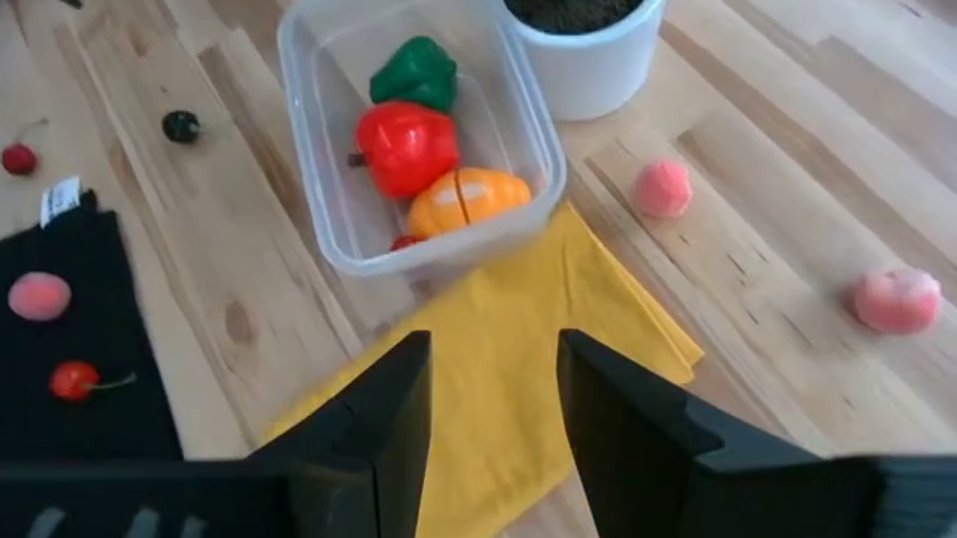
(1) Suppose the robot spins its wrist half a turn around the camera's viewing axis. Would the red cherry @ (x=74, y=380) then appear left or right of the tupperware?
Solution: Right
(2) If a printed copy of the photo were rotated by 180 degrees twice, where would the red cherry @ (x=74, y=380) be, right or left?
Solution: Left
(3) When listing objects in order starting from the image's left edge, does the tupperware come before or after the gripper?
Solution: Before
